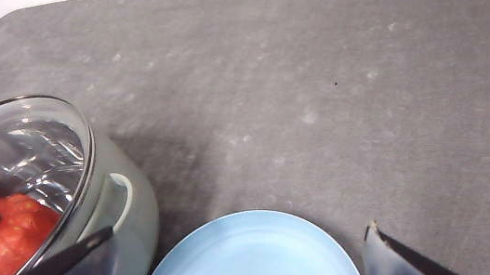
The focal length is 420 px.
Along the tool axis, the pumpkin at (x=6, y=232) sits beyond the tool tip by 0.197 m.
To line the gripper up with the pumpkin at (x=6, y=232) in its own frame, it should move 0.200 m to the left and 0.118 m down.
